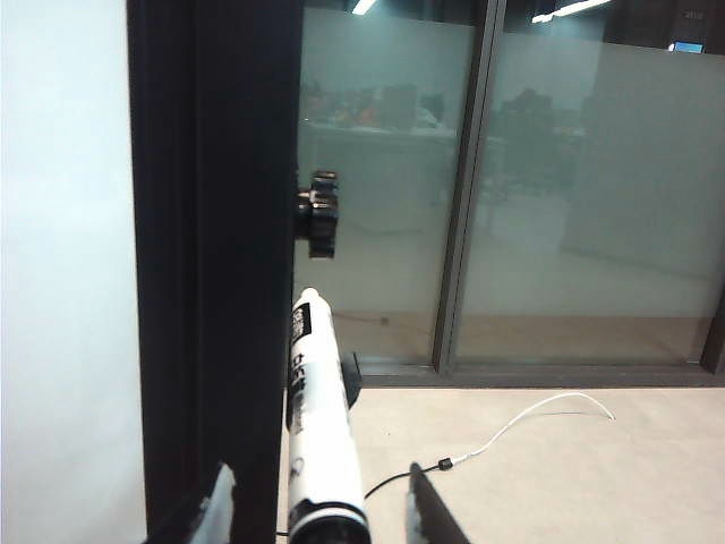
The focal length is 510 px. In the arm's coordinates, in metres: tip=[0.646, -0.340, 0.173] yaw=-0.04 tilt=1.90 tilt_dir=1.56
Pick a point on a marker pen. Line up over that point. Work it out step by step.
Marker pen: at (320, 425)
Going straight down, the gripper lands at: (319, 488)
Gap right in the image: about -0.002 m
Gap up in the image: about 0.021 m
Image right, in the arm's axes = (cos(yaw), sin(yaw)) = (cos(-0.04), sin(-0.04)) = (0.999, -0.040)
Image up, in the arm's axes = (-sin(yaw), cos(yaw)) = (0.040, 0.999)
Move = gap right * image right + gap up * image up = -0.002 * (0.999, -0.040) + 0.021 * (0.040, 0.999) = (-0.001, 0.021) m
Goal = tip + move = (0.646, -0.340) + (-0.001, 0.021) = (0.645, -0.319) m
Distance to move = sqrt((-0.001)^2 + 0.021^2) = 0.021 m
Lined up already (within 0.02 m)? 0.021 >= 0.02, so no
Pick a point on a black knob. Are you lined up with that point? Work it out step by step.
Black knob: at (320, 212)
Going straight down, the gripper lands at: (319, 488)
Gap right in the image: about -0.006 m
Gap up in the image: about 0.037 m
Image right, in the arm's axes = (cos(yaw), sin(yaw)) = (cos(-0.04), sin(-0.04)) = (0.999, -0.040)
Image up, in the arm's axes = (-sin(yaw), cos(yaw)) = (0.040, 0.999)
Move = gap right * image right + gap up * image up = -0.006 * (0.999, -0.040) + 0.037 * (0.040, 0.999) = (-0.005, 0.037) m
Goal = tip + move = (0.646, -0.340) + (-0.005, 0.037) = (0.641, -0.303) m
Distance to move = sqrt((-0.005)^2 + 0.037^2) = 0.037 m
Lined up (within 0.02 m)? 0.037 >= 0.02, so no
